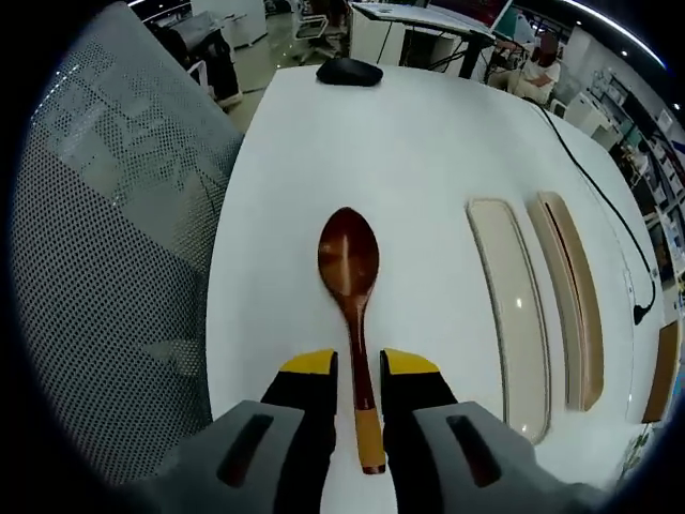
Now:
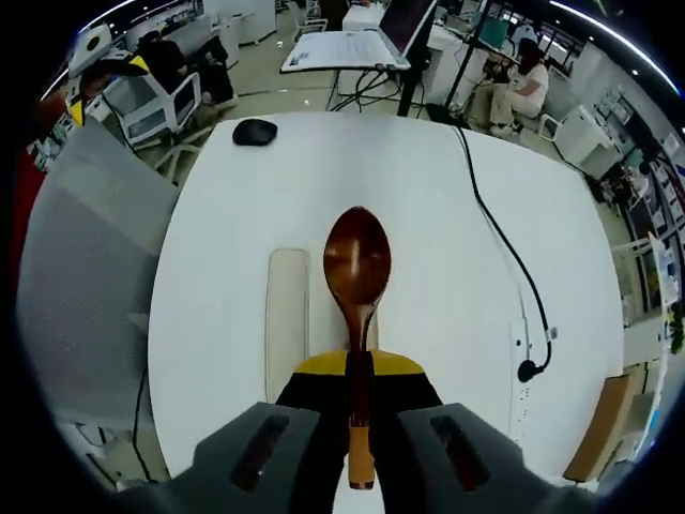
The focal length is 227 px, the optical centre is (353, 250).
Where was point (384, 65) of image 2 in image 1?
[478, 33]
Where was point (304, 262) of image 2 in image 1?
[509, 215]
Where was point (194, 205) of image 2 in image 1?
[282, 143]
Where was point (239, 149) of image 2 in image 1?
[332, 88]
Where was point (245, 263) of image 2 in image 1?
[432, 220]
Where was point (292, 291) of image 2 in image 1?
[510, 254]
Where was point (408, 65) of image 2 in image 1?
[492, 38]
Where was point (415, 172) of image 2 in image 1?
[532, 135]
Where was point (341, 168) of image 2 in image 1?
[478, 120]
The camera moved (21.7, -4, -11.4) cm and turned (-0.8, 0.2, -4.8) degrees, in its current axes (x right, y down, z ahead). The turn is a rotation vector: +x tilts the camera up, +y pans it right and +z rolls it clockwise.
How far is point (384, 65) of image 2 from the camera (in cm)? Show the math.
In image 1: (478, 33)
Lens distortion: too large to triangulate
Estimated depth: about 34.2 cm
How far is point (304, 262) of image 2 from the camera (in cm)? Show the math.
In image 1: (509, 215)
Lens distortion: too large to triangulate
Estimated depth: about 29.7 cm
